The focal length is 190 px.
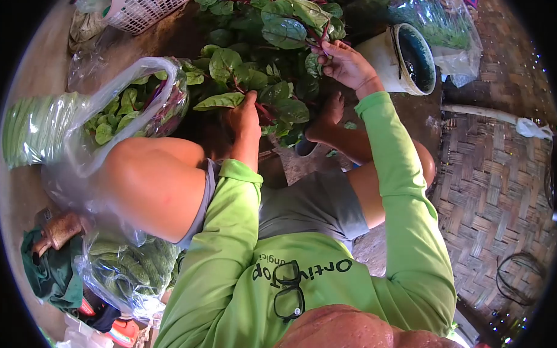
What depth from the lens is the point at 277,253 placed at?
1.004 ft

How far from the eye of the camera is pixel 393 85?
1.837 feet

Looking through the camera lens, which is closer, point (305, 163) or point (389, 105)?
point (389, 105)

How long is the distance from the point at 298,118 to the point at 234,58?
9.37 inches

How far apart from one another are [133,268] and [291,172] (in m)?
0.67

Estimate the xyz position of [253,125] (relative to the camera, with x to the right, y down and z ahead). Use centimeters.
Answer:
(-5.4, -10.5, 39.6)

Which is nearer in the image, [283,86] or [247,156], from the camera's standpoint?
[247,156]

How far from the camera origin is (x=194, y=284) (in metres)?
0.20

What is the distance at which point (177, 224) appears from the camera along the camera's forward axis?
27.5 cm

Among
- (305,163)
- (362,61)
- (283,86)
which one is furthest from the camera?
(305,163)

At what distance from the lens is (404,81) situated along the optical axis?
0.49 meters

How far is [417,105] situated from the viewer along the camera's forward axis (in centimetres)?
94.1

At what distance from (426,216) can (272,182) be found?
0.42 meters

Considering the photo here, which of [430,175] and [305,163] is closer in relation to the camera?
[430,175]

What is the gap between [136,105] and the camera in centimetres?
33.0

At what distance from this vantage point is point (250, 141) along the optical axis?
383 mm

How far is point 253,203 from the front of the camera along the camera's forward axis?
0.35m

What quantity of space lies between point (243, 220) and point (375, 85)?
377 mm

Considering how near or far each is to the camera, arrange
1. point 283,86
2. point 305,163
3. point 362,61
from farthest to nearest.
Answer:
point 305,163
point 283,86
point 362,61

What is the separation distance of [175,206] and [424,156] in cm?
52.6

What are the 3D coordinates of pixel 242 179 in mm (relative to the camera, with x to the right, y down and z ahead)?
(-68, 10, 346)

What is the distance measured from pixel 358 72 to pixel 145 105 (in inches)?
18.92

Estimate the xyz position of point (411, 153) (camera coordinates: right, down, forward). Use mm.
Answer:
(257, -42, 292)
